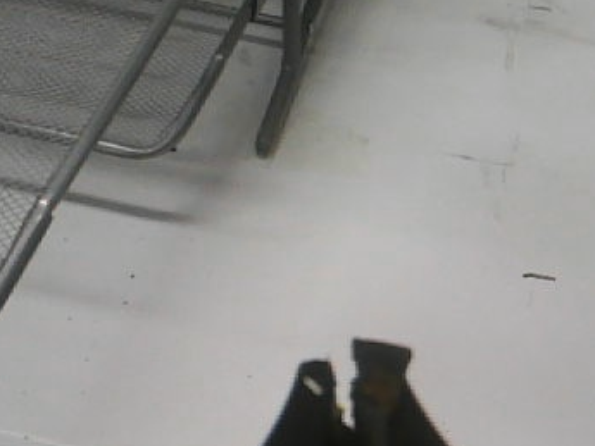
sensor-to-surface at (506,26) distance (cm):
52.0
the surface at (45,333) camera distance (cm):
38.1
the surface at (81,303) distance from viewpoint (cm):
39.1
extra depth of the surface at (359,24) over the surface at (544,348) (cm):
14.8
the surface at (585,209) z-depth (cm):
42.5
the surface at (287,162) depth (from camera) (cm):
44.7
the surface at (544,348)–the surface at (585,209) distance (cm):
8.9
